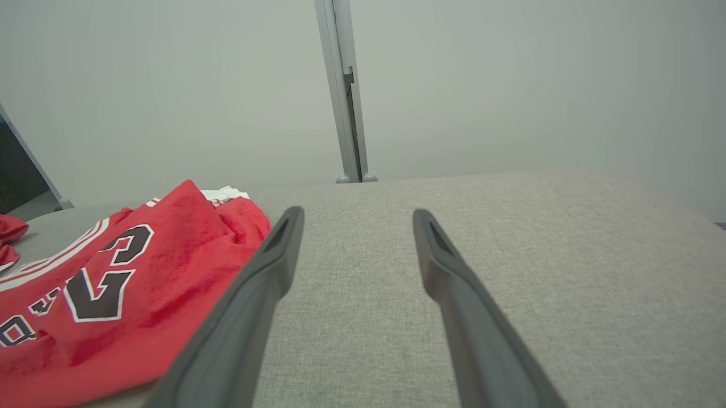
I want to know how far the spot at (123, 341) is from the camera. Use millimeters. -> roughly 201 mm
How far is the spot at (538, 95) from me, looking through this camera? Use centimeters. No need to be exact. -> roughly 57 cm
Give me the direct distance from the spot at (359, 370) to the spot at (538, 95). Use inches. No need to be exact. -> roughly 25 in
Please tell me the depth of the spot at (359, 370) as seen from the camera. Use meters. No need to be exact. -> roughly 0.17 m
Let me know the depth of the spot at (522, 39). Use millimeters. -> roughly 529 mm
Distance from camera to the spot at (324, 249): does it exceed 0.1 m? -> yes
